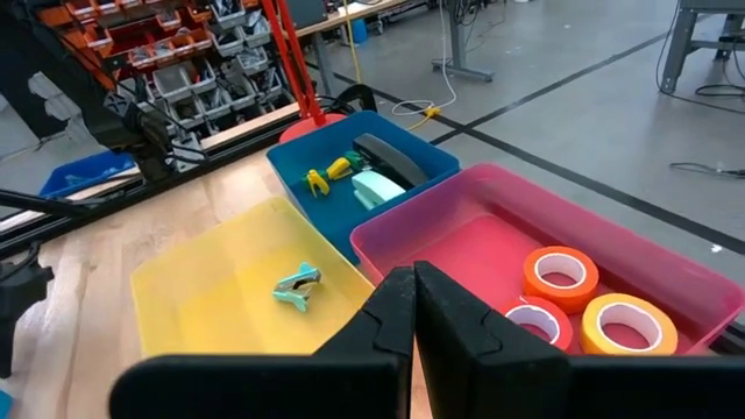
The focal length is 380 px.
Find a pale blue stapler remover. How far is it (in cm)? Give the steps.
Location: (293, 289)
Opposite edges: (289, 301), (307, 263)
Apparent size = sqrt((307 - 289)^2 + (301 - 263)^2) = 42 px
Actual size ≈ 4.7 cm
Distance = focal length * actual size / apparent size = 380 * 4.7 / 42 = 42.5 cm
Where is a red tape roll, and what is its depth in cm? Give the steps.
Location: (531, 310)
Opposite edges: (536, 326), (550, 302)
Apparent size = sqrt((550 - 536)^2 + (326 - 302)^2) = 28 px
Actual size ≈ 2.3 cm
Distance = focal length * actual size / apparent size = 380 * 2.3 / 28 = 31.2 cm
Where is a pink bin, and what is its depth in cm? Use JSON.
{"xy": [469, 226], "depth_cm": 44.3}
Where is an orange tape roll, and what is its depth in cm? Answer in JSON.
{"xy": [554, 260], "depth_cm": 34.7}
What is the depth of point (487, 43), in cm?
367.0
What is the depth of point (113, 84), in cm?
59.8
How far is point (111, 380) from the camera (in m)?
0.379
